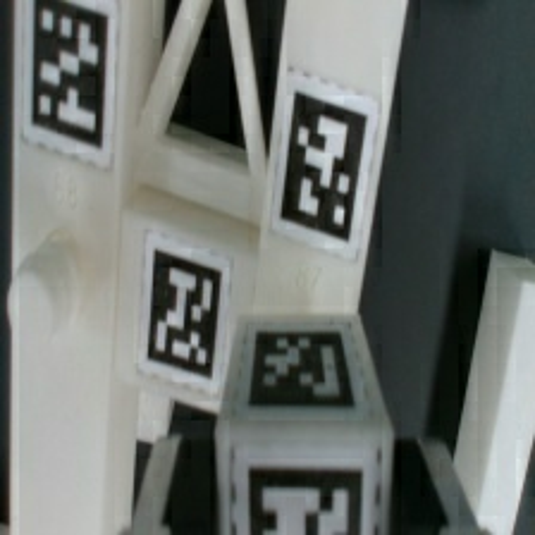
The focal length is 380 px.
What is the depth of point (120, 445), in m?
0.13
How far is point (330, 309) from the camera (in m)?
0.11
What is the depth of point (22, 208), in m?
0.11
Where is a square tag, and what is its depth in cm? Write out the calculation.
Location: (326, 154)
Opposite edges: (280, 159), (368, 171)
Size in the image = sqrt((368 - 280)^2 + (171 - 159)^2) = 89 px
Physical size: about 2.4 cm
Depth = focal length * physical size / size in the image = 380 * 2.4 / 89 = 10.2 cm
